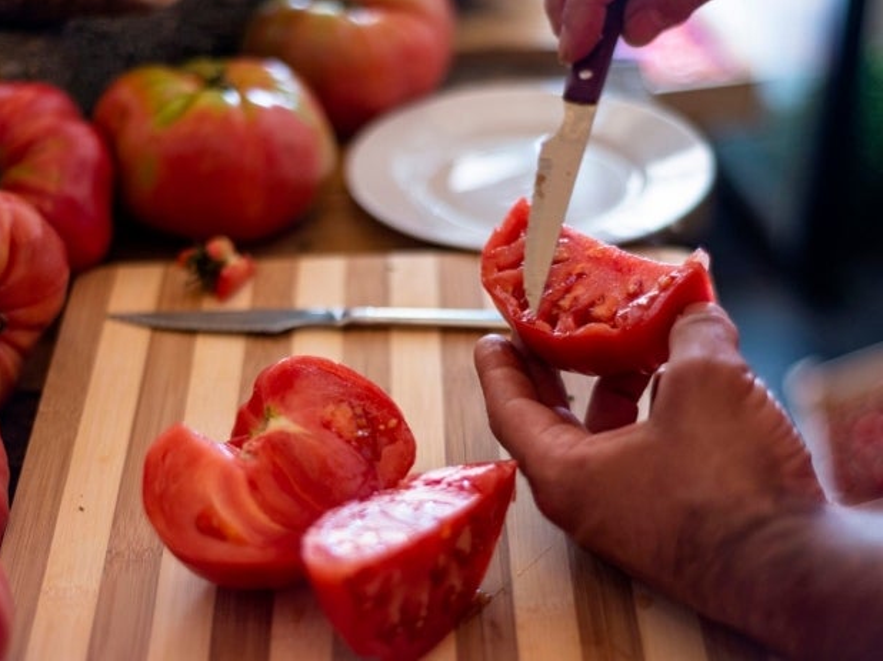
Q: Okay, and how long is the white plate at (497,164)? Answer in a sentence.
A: The true length of the white plate at (497,164), not its pixel size, is 20.4 cm.
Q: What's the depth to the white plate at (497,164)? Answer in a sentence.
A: From the viewpoint of this photo, the white plate at (497,164) is 103.3 cm away.
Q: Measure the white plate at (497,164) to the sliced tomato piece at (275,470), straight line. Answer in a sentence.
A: The actual distance between the white plate at (497,164) and the sliced tomato piece at (275,470) is close to 38.6 cm.
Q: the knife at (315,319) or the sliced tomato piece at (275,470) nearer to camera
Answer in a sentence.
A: Between the knife at (315,319) and the sliced tomato piece at (275,470), the lens is nearest to the sliced tomato piece.
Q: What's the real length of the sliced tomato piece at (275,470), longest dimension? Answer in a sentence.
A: The length of the sliced tomato piece at (275,470) is about 10.1 cm.
